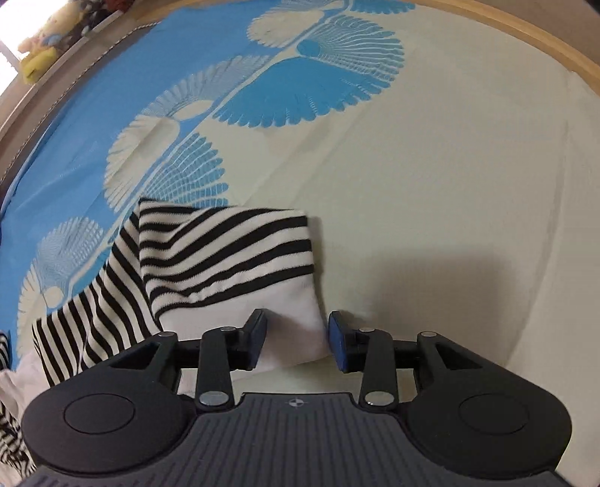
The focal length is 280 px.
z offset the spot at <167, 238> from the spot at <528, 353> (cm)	6.6
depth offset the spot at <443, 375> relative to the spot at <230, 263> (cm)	-12.2
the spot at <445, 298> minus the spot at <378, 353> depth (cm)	8.6
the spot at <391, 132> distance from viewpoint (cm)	22.6
